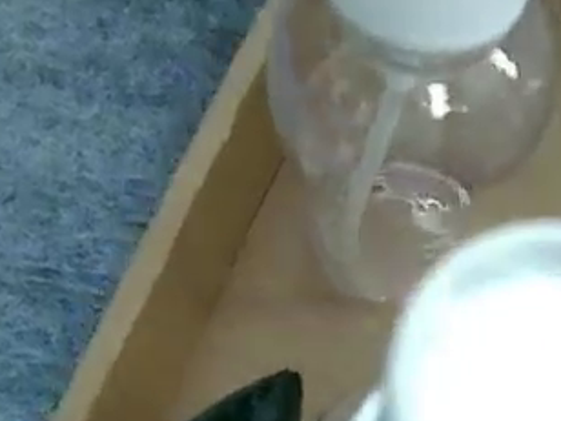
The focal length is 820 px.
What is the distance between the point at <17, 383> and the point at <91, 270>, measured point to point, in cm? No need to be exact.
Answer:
3 cm
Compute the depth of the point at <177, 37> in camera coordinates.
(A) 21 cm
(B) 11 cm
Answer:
A
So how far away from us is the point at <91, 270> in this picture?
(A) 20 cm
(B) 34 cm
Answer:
A
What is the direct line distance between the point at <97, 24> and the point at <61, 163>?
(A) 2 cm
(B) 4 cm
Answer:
B
